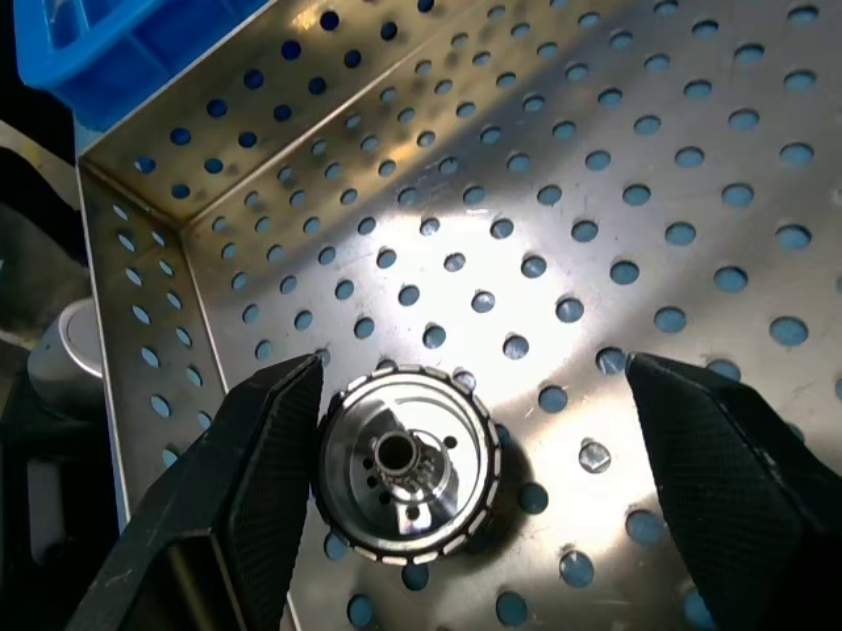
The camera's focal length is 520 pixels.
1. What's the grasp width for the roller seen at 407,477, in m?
approximately 0.032 m
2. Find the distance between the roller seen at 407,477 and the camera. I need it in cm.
approximately 9.1 cm
